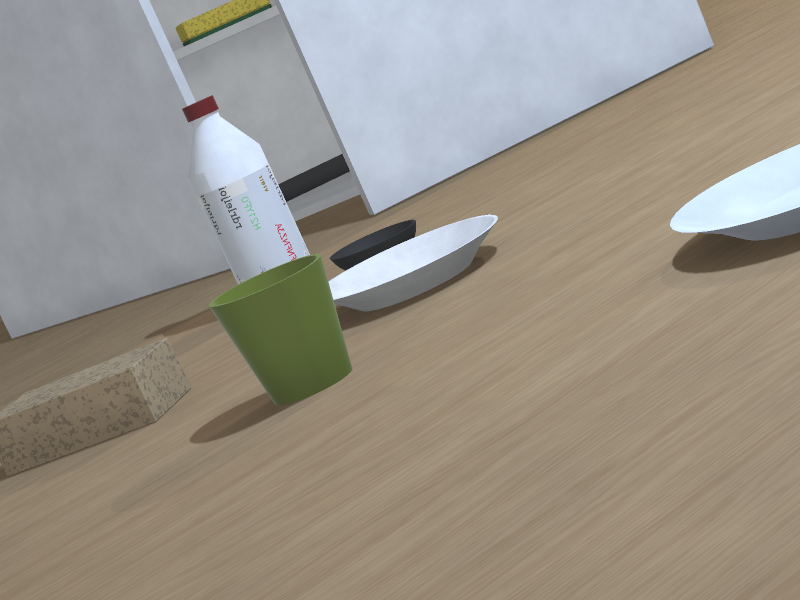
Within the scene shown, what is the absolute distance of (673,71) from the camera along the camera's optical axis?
190.9cm

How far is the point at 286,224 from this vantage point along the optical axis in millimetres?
1552

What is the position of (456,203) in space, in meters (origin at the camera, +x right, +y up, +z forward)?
(0.053, 0.091, 1.651)

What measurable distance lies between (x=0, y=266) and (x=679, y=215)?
1248mm

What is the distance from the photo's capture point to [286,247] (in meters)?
1.548

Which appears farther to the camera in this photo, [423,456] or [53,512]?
[53,512]

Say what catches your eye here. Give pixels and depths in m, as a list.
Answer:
- bottle (240, 195): 1.532 m
- plate (408, 261): 1.382 m

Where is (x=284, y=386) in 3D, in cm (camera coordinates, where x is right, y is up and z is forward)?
(-7.3, -5.4, 110.8)

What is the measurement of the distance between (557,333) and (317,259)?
0.191 meters

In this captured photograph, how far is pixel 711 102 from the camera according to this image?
1.574 metres

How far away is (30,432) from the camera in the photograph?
1.272m

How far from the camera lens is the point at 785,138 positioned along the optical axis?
1256 millimetres

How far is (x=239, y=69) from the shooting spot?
2.347 meters

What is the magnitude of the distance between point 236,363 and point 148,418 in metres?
0.110

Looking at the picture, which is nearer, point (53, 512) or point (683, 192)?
point (53, 512)

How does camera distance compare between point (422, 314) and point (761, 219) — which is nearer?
point (761, 219)

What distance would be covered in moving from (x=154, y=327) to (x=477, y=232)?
0.490m

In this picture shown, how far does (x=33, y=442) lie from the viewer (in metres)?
1.273
